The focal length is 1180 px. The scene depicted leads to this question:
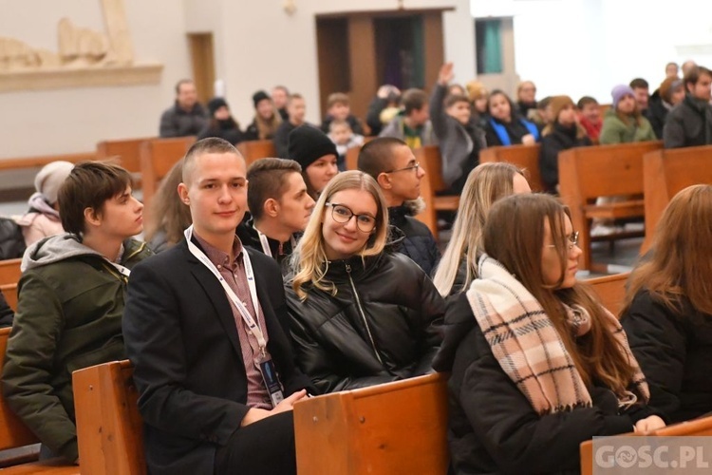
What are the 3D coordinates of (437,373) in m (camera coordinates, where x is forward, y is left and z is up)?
(3.18, -0.22, -0.37)

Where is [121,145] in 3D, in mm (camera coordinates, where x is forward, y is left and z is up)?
(12844, 2552, 995)

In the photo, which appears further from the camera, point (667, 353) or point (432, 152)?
point (432, 152)

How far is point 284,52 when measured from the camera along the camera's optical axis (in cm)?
1731

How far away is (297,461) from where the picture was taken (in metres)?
3.07

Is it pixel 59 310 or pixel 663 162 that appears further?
pixel 663 162

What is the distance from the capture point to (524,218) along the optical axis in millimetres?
3025

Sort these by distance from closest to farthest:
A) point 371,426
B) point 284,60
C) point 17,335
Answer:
point 371,426
point 17,335
point 284,60

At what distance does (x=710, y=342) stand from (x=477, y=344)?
0.98 metres

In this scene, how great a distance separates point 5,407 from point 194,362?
2.81ft

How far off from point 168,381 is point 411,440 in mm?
675

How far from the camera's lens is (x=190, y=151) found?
3.52 meters

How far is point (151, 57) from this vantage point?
1722cm

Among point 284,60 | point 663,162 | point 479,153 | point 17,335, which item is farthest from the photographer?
point 284,60

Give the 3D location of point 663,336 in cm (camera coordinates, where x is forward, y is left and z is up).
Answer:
(355, -92, -30)

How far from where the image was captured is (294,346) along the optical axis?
144 inches

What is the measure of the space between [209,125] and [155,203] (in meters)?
8.43

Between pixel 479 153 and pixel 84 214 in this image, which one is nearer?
pixel 84 214

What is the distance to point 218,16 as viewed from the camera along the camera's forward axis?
669 inches

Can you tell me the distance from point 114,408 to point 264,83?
46.6 ft

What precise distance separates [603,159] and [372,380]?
18.5ft

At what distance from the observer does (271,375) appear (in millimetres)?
3445

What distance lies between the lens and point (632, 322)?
143 inches
